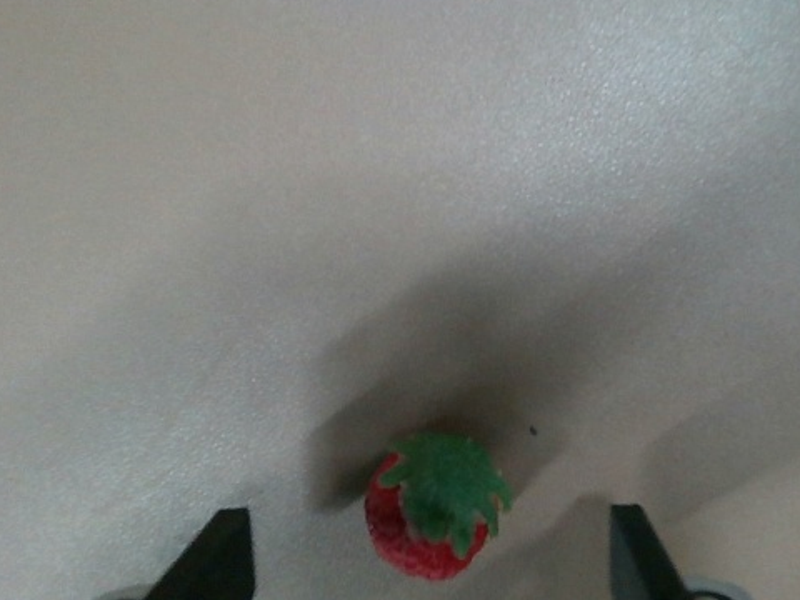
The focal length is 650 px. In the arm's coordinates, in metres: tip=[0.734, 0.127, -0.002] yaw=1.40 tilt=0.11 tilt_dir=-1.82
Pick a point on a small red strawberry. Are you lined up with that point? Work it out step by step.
Small red strawberry: at (439, 494)
Where the gripper would land: (431, 519)
Error right in the picture ≈ 0.005 m
Error up in the picture ≈ 0.017 m
Picture right, in the arm's axes = (cos(yaw), sin(yaw)) = (cos(1.40), sin(1.40)) = (0.170, 0.985)
Picture up, in the arm's axes = (-sin(yaw), cos(yaw)) = (-0.985, 0.170)
Move = error right * picture right + error up * picture up = 0.005 * (0.170, 0.985) + 0.017 * (-0.985, 0.170) = (-0.016, 0.008) m
New position = tip + move = (0.734, 0.127) + (-0.016, 0.008) = (0.718, 0.135) m
Distance to move = sqrt((-0.016)^2 + 0.008^2) = 0.018 m
Lined up (within 0.02 m)? 0.018 < 0.02, so yes
